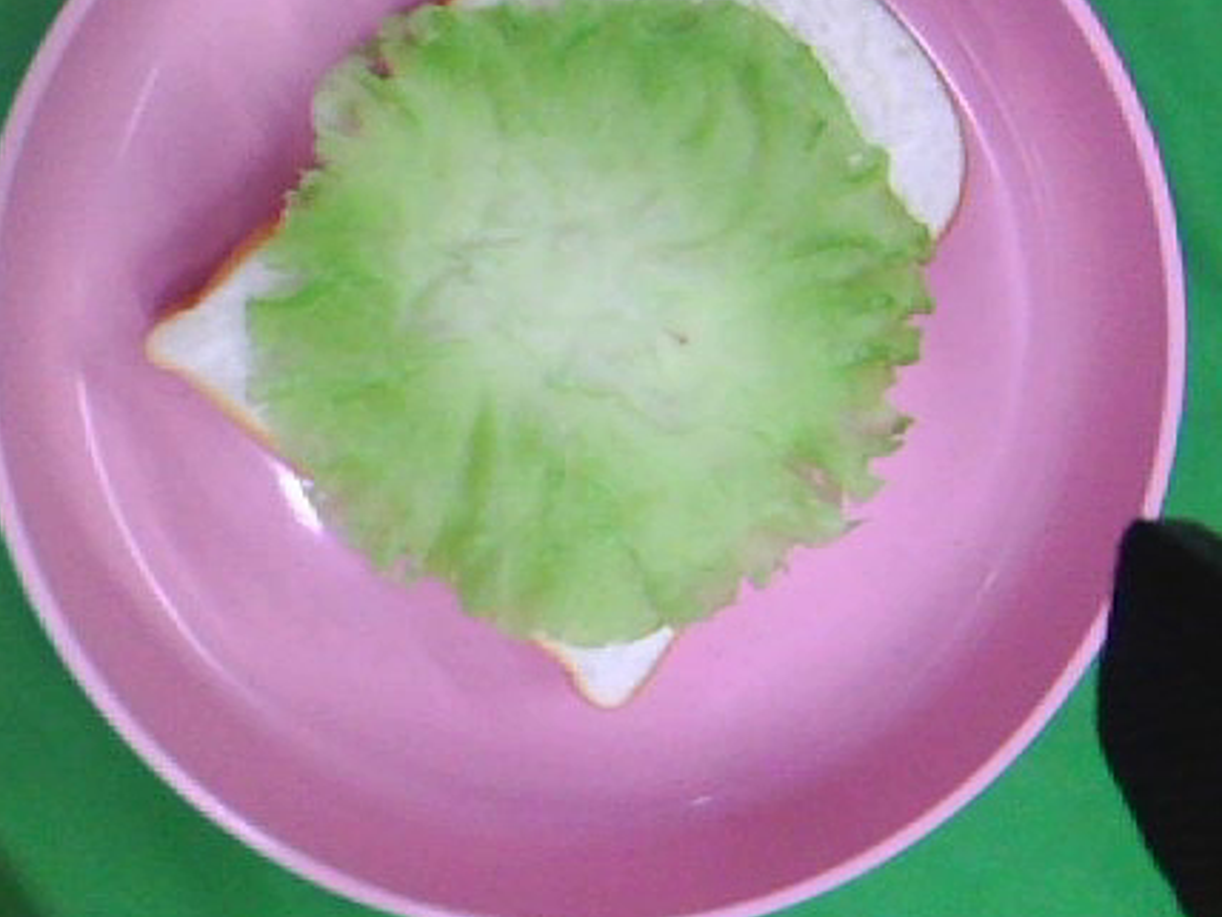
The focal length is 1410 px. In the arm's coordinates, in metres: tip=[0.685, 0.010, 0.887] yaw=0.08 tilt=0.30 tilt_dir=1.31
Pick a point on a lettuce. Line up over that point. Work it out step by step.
Lettuce: pixel (586, 307)
Spot straight below the gripper: (449, 383)
Gap right in the picture ≈ 0.023 m
Gap up in the picture ≈ 0.013 m
Picture right, in the arm's axes = (cos(yaw), sin(yaw)) = (cos(0.08), sin(0.08)) = (0.997, 0.080)
Picture up, in the arm's axes = (-sin(yaw), cos(yaw)) = (-0.080, 0.997)
Move = gap right * picture right + gap up * picture up = 0.023 * (0.997, 0.080) + 0.013 * (-0.080, 0.997) = (0.022, 0.015) m
Target = tip + move = (0.685, 0.010) + (0.022, 0.015) = (0.707, 0.025) m
Length of the move = sqrt(0.022^2 + 0.015^2) = 0.027 m
Lined up already (within 0.02 m)? 0.027 >= 0.02, so no
